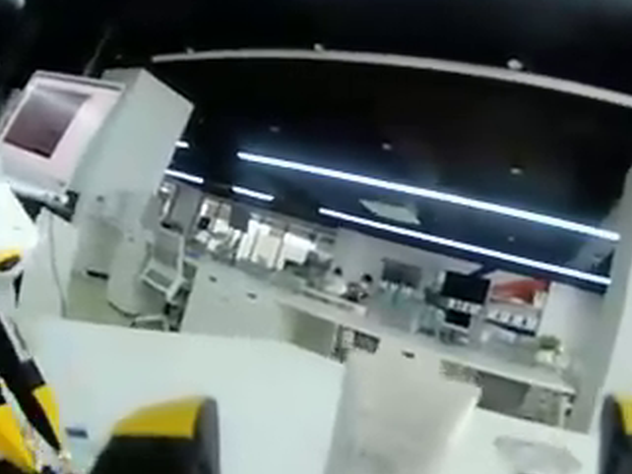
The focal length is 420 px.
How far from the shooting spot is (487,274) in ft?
13.789

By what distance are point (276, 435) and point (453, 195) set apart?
408.2 centimetres

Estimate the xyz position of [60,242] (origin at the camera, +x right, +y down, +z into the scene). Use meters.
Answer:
(-1.398, 0.041, 1.921)

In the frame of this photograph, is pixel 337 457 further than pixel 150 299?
No

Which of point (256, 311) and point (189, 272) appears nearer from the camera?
point (256, 311)

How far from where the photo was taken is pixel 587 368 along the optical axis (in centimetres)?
243.7

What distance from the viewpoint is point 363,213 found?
14.732ft

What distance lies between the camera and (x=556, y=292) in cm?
390.9

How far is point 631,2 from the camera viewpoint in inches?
55.38

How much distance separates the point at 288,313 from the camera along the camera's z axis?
9.542 ft

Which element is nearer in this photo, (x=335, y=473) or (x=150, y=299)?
(x=335, y=473)

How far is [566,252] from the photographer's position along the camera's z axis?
382.6 cm

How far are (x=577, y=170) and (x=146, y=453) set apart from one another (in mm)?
3735

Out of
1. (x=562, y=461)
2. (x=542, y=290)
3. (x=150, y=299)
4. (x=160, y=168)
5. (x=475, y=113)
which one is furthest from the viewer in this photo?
(x=160, y=168)

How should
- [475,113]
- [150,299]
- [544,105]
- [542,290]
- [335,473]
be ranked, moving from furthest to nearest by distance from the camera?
[542,290] → [150,299] → [475,113] → [544,105] → [335,473]

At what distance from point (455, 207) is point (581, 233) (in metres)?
1.456

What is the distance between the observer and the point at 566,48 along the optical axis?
1.963 metres

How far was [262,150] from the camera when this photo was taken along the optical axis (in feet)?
15.765

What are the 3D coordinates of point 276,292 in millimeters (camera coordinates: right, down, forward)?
(-287, 390, 2928)

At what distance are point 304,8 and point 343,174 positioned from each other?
209.8 cm

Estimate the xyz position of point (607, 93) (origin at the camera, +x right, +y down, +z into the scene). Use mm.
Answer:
(1835, -947, 2055)

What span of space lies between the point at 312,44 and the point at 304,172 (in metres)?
1.838

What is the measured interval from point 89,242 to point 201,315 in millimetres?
1874
